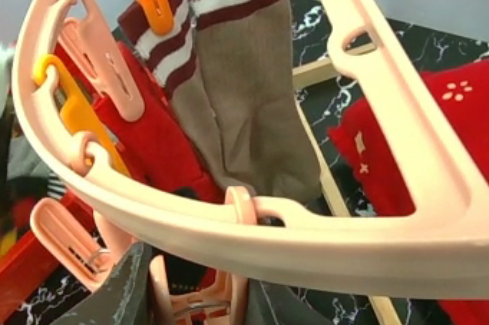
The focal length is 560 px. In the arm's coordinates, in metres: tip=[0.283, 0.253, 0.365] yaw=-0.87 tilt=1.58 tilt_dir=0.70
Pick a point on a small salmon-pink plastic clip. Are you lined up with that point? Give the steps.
Small salmon-pink plastic clip: pixel (217, 307)
Where the gripper would land, going straight down: (201, 265)
Offset right in the picture: about 0.006 m
Offset up in the picture: about -0.017 m
Picture right, in the arm's axes = (cos(yaw), sin(yaw)) = (cos(-0.87), sin(-0.87)) = (0.645, -0.764)
Picture up, in the arm's axes = (-sin(yaw), cos(yaw)) = (0.764, 0.645)
Move = offset right * picture right + offset up * picture up = 0.006 * (0.645, -0.764) + (-0.017) * (0.764, 0.645) = (-0.009, -0.016) m
New position = tip + move = (0.283, 0.253) + (-0.009, -0.016) = (0.274, 0.237) m
Distance to move = sqrt((-0.009)^2 + (-0.016)^2) = 0.018 m
Lined up (within 0.02 m)? 0.018 < 0.02, so yes
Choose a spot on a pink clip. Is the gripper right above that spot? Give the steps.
Pink clip: pixel (85, 36)
Where the gripper would land, going straight down: (201, 265)
Offset right in the picture: about -0.048 m
Offset up in the picture: about 0.114 m
Picture right, in the arm's axes = (cos(yaw), sin(yaw)) = (cos(-0.87), sin(-0.87)) = (0.645, -0.764)
Picture up, in the arm's axes = (-sin(yaw), cos(yaw)) = (0.764, 0.645)
Move = offset right * picture right + offset up * picture up = -0.048 * (0.645, -0.764) + 0.114 * (0.764, 0.645) = (0.056, 0.110) m
New position = tip + move = (0.283, 0.253) + (0.056, 0.110) = (0.339, 0.363) m
Distance to move = sqrt(0.056^2 + 0.110^2) = 0.123 m
Lined up (within 0.02 m)? 0.123 >= 0.02, so no
